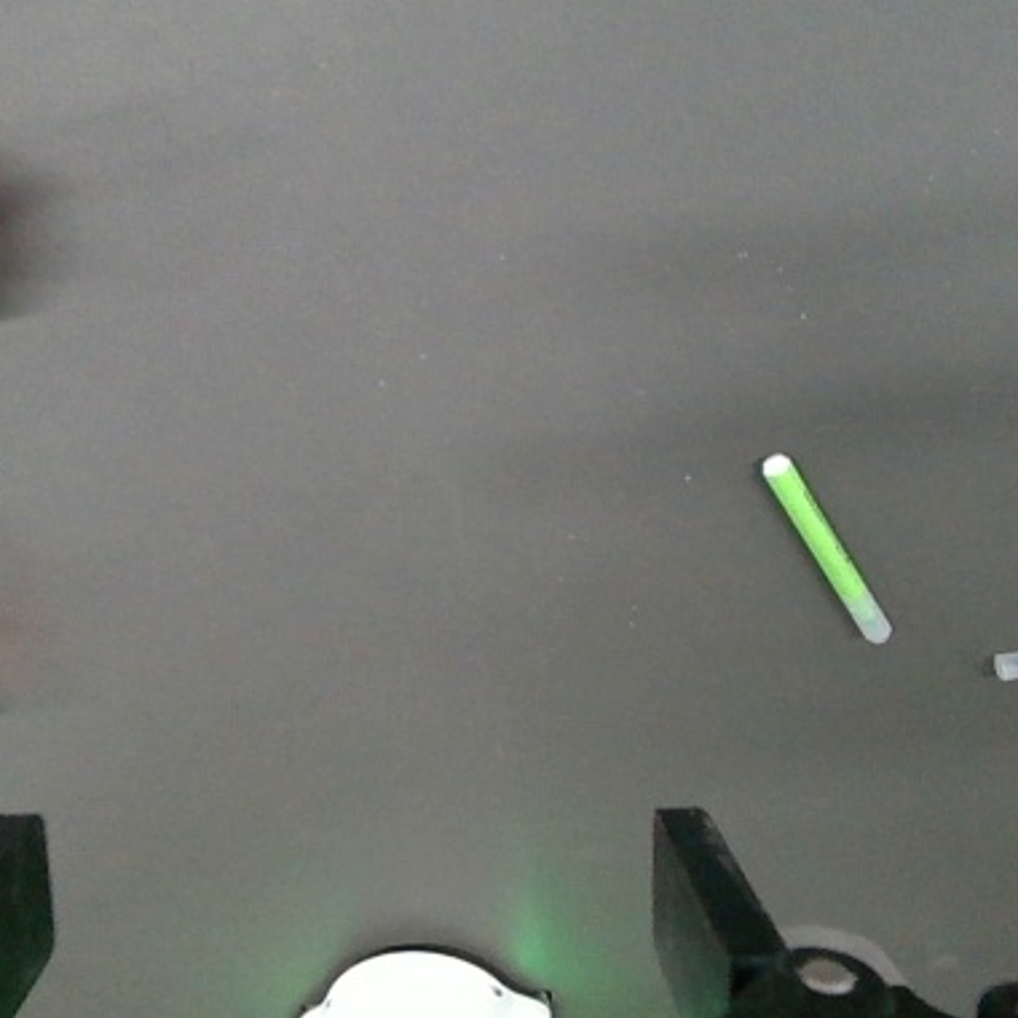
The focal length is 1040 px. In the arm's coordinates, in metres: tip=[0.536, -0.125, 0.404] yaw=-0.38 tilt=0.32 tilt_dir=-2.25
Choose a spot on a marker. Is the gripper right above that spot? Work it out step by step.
Marker: pixel (783, 480)
Going straight down, the gripper lands at: (471, 307)
Gap right in the image ~ 0.166 m
Gap up in the image ~ -0.092 m
Image right, in the arm's axes = (cos(yaw), sin(yaw)) = (cos(-0.38), sin(-0.38)) = (0.929, -0.371)
Image up, in the arm's axes = (-sin(yaw), cos(yaw)) = (0.371, 0.929)
Move = gap right * image right + gap up * image up = 0.166 * (0.929, -0.371) + (-0.092) * (0.371, 0.929) = (0.120, -0.147) m
New position = tip + move = (0.536, -0.125) + (0.120, -0.147) = (0.656, -0.272) m
Distance to move = sqrt(0.120**2 + (-0.147)**2) = 0.190 m
Lined up (within 0.02 m)? 0.190 >= 0.02, so no
